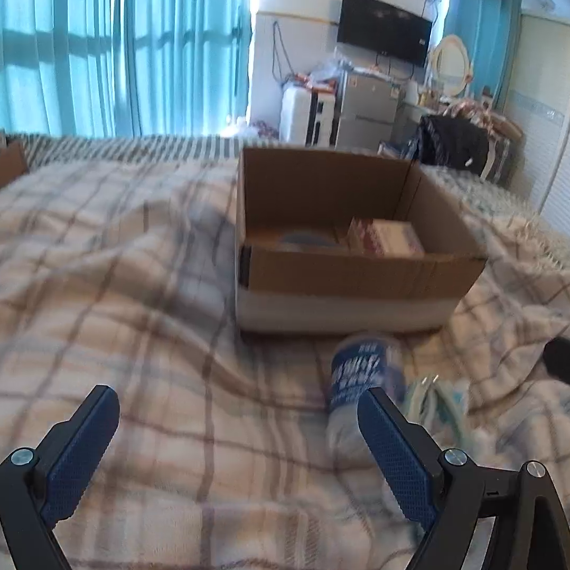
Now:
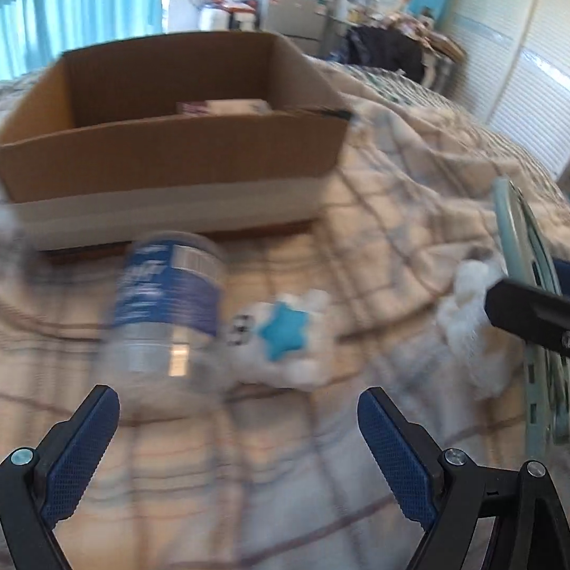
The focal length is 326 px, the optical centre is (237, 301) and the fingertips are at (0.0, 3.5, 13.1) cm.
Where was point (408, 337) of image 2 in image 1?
[503, 411]
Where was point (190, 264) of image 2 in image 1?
[392, 359]
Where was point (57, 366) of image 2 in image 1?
[280, 427]
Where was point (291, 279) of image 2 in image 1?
[429, 369]
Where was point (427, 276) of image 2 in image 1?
[515, 369]
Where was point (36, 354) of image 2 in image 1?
[260, 417]
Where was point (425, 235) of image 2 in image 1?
[514, 340]
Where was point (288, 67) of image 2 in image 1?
[427, 198]
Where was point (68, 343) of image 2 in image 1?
[282, 410]
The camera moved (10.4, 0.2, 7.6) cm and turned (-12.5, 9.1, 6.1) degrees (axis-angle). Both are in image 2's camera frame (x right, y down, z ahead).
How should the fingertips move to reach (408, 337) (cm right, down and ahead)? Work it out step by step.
Match in image 1: (503, 411)
Lens distortion: too large to triangulate
Estimated depth ~ 17.7 cm
Right of the camera ~ 10.3 cm
Down from the camera ~ 2.2 cm
From the fingertips = (right, down, depth) - fingertips = (10.3, 2.2, 17.7) - (0.0, 3.5, 13.1) = (10.3, -1.3, 4.6) cm
Between the fingers? no
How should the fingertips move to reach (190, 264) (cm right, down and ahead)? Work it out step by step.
Match in image 1: (392, 359)
Lens distortion: too large to triangulate
Estimated depth ~ 16.2 cm
Right of the camera = (x - centre x) * depth / focal length = (190 - 237) * 16.2 / 326 = -2.3 cm
Down from the camera = (y - centre y) * depth / focal length = (264 - 301) * 16.2 / 326 = -1.8 cm
From the fingertips = (right, down, depth) - fingertips = (-2.3, -1.8, 16.2) - (0.0, 3.5, 13.1) = (-2.3, -5.3, 3.1) cm
Between the fingers? no
